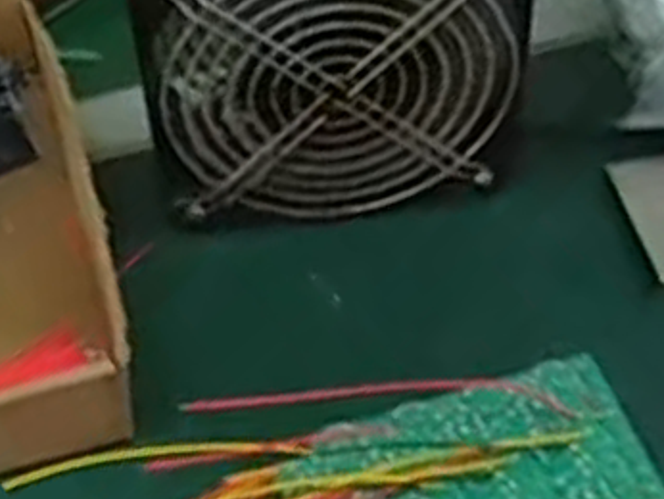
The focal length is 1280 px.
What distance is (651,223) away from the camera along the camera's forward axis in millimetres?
544

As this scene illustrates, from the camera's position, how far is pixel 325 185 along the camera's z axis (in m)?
0.542

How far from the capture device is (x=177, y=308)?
53.5 centimetres

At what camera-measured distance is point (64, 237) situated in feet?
1.803

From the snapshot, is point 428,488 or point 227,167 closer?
point 428,488

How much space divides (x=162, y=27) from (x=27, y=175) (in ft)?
0.477

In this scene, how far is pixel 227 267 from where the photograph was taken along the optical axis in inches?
21.28

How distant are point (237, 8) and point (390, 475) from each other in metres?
0.177

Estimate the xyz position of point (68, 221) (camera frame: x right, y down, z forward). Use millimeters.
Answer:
(-115, -12, 555)

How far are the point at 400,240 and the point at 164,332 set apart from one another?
0.105 meters

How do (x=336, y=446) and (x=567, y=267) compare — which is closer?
(x=336, y=446)

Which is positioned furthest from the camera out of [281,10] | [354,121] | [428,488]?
[354,121]

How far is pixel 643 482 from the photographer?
0.422 metres

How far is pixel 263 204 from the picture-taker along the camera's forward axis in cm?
54.2

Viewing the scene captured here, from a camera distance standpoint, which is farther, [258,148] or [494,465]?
[258,148]

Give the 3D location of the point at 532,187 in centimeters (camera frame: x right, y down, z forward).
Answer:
(8.6, -2.7, 55.6)

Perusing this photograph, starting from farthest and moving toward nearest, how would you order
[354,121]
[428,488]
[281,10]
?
1. [354,121]
2. [281,10]
3. [428,488]

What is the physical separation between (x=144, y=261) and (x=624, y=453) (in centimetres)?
22.1

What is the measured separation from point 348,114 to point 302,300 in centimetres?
8.0

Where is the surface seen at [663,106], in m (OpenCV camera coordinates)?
(0.138, -0.060, 0.541)

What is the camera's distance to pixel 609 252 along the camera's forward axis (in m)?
0.536

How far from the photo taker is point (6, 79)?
1.983ft

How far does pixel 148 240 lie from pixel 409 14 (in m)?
0.162
